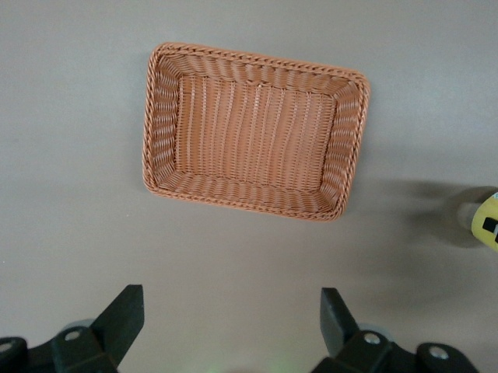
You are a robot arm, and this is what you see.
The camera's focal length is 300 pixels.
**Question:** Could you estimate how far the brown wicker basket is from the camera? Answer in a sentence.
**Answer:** The camera is 53.6 centimeters from the brown wicker basket.

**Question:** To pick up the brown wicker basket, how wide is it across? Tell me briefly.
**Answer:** About 24.3 centimeters, judging by the image.

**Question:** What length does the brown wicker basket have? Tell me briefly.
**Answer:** Best guess, 34.3 centimeters.

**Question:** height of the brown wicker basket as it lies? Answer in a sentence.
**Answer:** I'd say 5.9 centimeters.

